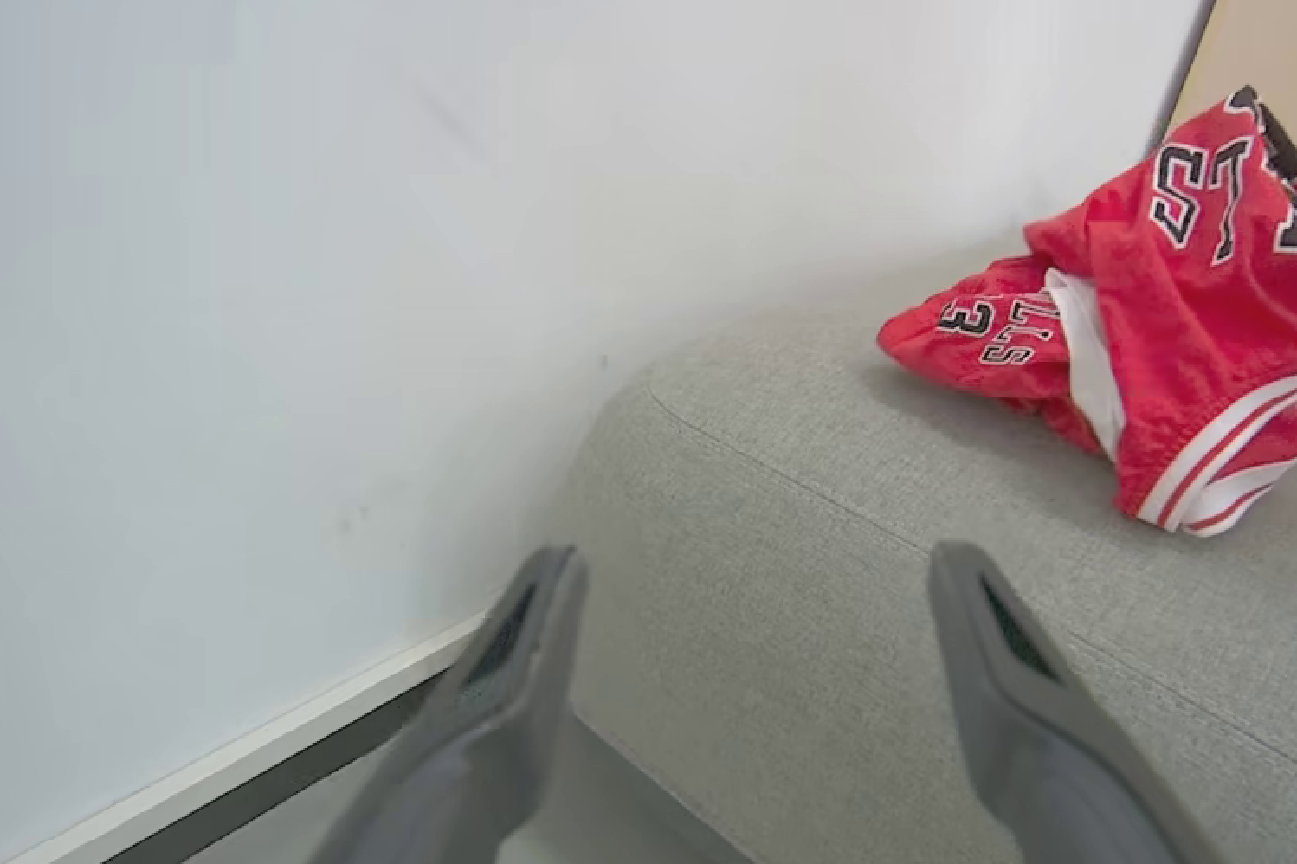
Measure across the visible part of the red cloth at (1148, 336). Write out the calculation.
True size ≈ 15.5 cm
Edges: (1065, 213), (1256, 496)
Size in pixels = sqrt((1256 - 1065)^2 + (496 - 213)^2) = 341 px
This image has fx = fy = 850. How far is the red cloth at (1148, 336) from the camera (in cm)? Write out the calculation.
Depth = focal length * true size / size in pixels = 850 * 15.5 / 341 = 38.6 cm
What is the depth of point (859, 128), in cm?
77.2
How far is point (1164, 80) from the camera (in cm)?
143.8
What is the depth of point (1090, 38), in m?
1.09
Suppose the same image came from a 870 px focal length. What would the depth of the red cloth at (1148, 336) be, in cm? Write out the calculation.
Depth = focal length * true size / size in pixels = 870 * 15.5 / 341 = 39.5 cm
